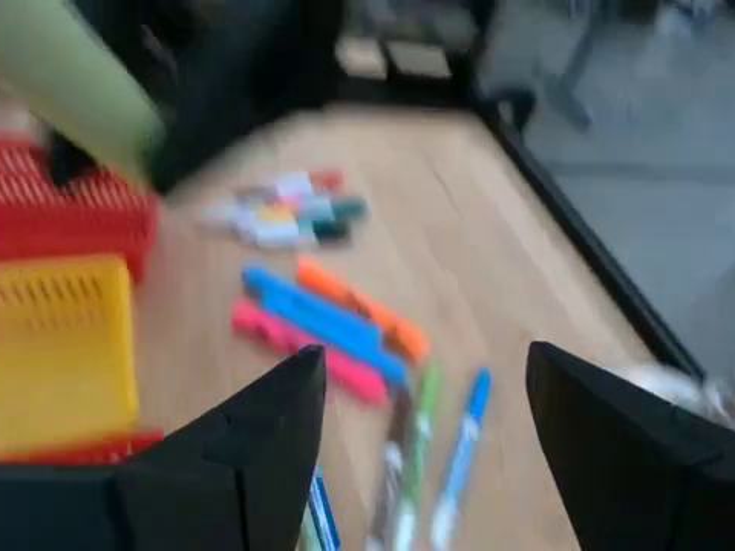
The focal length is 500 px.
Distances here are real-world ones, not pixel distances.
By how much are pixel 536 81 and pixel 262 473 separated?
3337mm

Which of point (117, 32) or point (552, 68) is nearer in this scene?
point (117, 32)

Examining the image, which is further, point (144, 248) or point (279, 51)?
point (144, 248)

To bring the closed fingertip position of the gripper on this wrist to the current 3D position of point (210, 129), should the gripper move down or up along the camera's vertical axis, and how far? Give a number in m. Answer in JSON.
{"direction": "up", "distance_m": 0.052}

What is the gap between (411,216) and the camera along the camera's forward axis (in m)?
0.50

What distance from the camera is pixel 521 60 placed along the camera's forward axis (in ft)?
10.41

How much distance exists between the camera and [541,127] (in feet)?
8.73

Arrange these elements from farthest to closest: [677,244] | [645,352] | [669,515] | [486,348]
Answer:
[677,244], [645,352], [486,348], [669,515]

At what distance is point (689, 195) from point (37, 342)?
9.802 feet

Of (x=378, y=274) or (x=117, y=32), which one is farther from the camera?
(x=378, y=274)

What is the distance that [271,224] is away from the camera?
432 mm

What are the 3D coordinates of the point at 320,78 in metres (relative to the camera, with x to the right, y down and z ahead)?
(-0.014, -0.061, 0.153)

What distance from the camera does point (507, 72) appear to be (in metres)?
2.99

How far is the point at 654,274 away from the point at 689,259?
29.1 centimetres

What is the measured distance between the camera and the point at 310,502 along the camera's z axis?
289 millimetres

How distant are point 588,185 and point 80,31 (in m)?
2.59

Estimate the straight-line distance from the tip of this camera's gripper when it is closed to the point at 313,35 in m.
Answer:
0.10

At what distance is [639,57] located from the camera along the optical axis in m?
3.87

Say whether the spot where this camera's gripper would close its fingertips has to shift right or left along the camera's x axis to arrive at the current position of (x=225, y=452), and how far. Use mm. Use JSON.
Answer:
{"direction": "left", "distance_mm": 30}

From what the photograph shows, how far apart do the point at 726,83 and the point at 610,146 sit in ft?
7.22

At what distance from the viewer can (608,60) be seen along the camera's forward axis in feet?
11.96

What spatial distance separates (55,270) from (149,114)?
0.805ft

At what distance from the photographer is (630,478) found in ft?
0.23

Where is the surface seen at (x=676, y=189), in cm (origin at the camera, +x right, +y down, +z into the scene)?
(162.8, -45.6, 256.9)

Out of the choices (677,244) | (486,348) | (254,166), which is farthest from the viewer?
(677,244)

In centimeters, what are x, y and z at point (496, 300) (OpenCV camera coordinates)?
(11.7, 2.3, 44.7)

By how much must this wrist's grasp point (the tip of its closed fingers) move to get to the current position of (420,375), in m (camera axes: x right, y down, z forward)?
(0.027, 0.056, 0.263)
